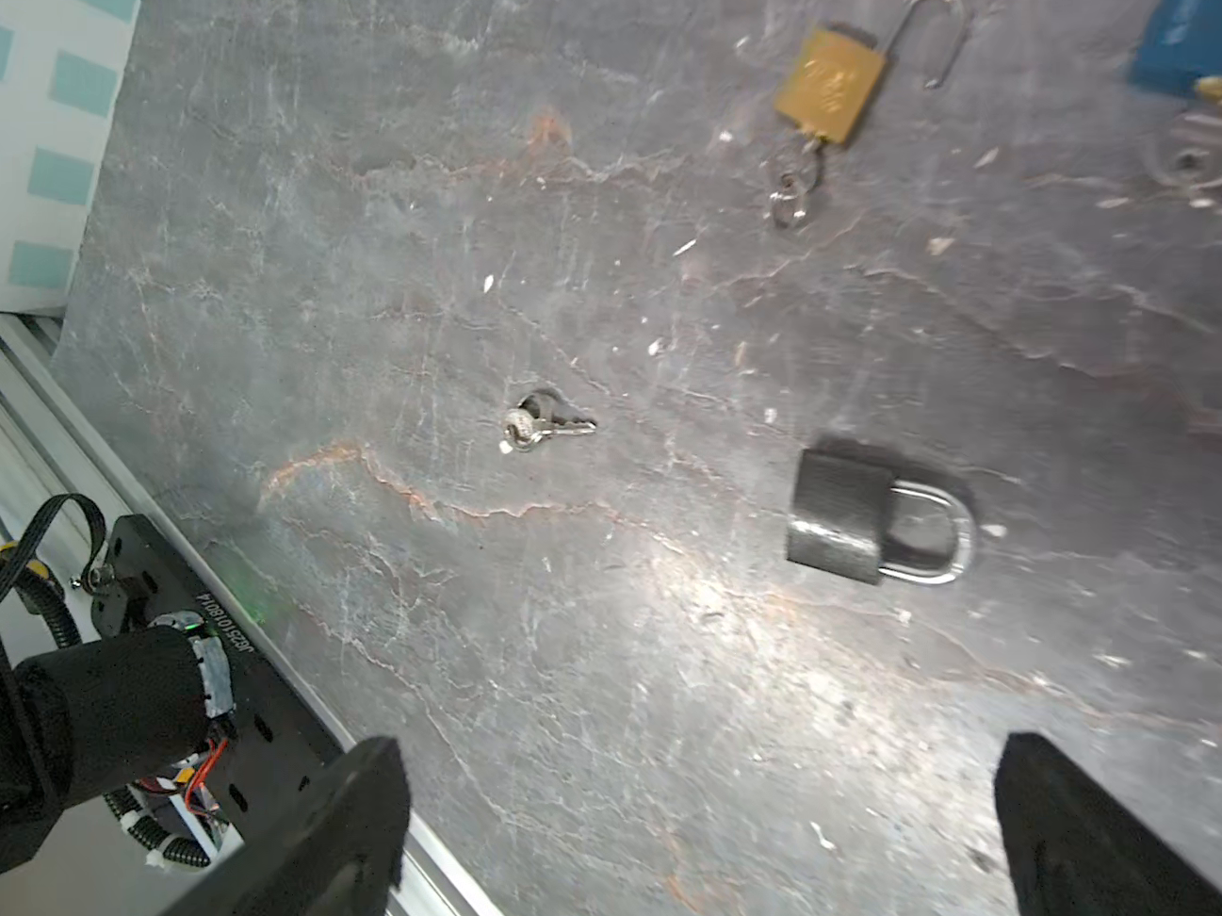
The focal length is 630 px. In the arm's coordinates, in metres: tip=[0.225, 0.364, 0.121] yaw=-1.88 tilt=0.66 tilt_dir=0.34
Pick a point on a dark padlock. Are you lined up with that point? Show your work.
Dark padlock: pixel (842, 506)
Going straight down, the gripper lands at: (850, 613)
Error right in the image ≈ 0.001 m
Error up in the image ≈ 0.031 m
Image right, in the arm's axes = (cos(yaw), sin(yaw)) = (cos(-1.88), sin(-1.88)) = (-0.304, -0.953)
Image up, in the arm's axes = (-sin(yaw), cos(yaw)) = (0.953, -0.304)
Move = error right × image right + error up × image up = 0.001 × (-0.304, -0.953) + 0.031 × (0.953, -0.304) = (0.029, -0.010) m
Goal = tip + move = (0.225, 0.364) + (0.029, -0.010) = (0.254, 0.354) m
Distance to move = √(0.029² + (-0.010)²) = 0.031 m
Lined up (within 0.02 m)? 0.031 ≥ 0.02, so no
